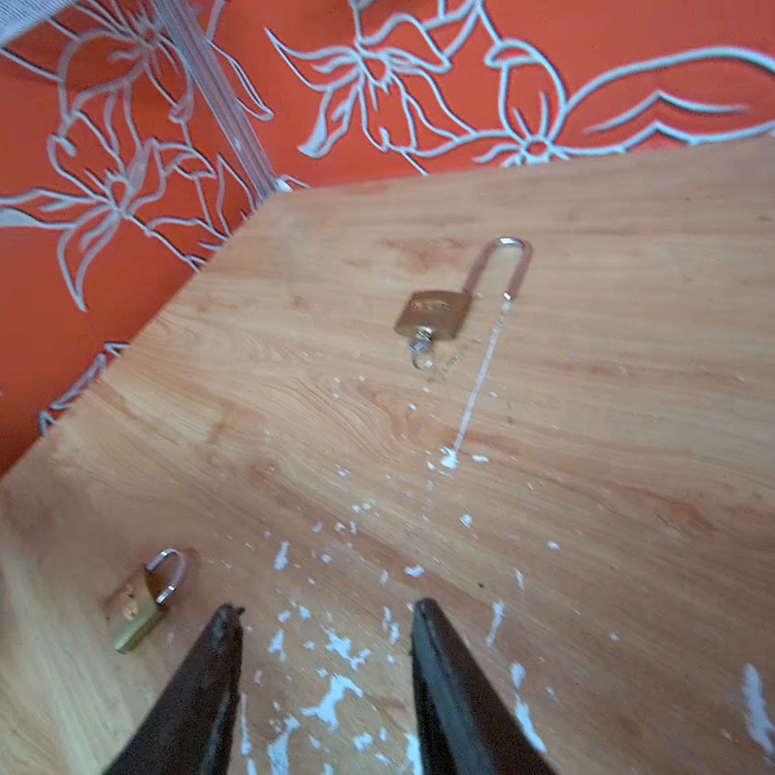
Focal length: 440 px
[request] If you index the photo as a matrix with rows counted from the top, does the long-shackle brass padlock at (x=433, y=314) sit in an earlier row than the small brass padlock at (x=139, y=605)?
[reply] yes
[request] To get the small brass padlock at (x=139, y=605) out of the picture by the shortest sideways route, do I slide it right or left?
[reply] left
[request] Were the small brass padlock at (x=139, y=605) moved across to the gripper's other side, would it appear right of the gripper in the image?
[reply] yes
